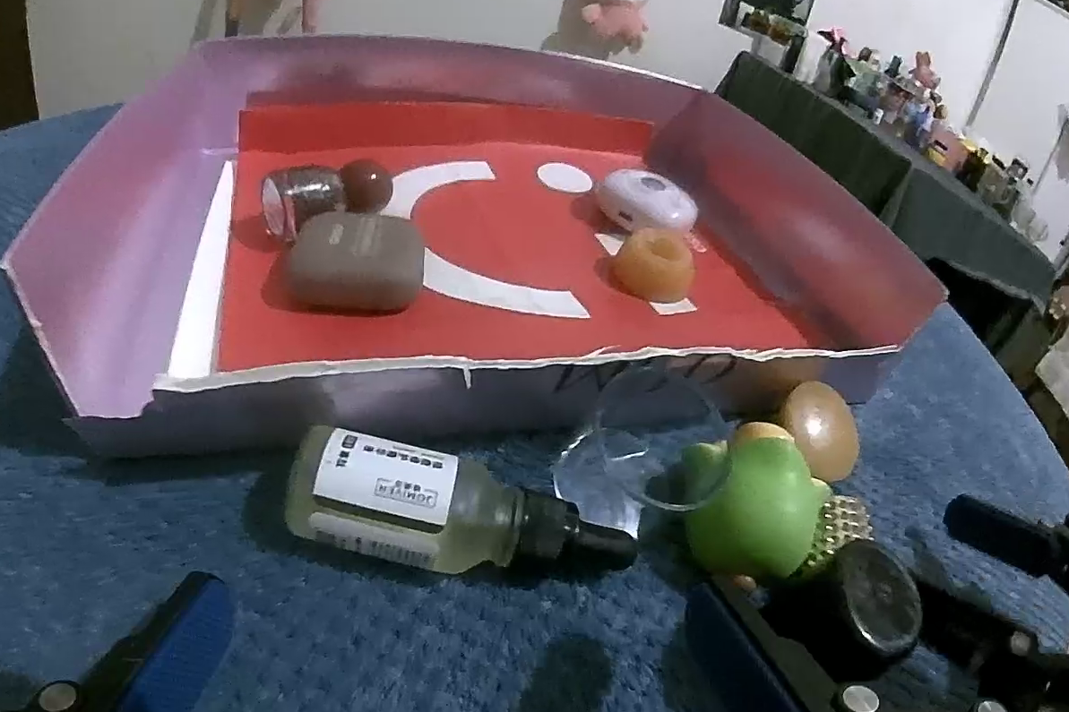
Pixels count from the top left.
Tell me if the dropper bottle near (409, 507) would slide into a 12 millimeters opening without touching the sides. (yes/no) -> No
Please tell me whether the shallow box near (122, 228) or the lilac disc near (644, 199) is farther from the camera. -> The lilac disc
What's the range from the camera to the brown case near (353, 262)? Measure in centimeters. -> 18.2 centimeters
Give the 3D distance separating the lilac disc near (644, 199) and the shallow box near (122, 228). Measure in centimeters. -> 23.0 centimeters
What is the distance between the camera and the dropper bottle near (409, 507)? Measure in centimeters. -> 11.9 centimeters
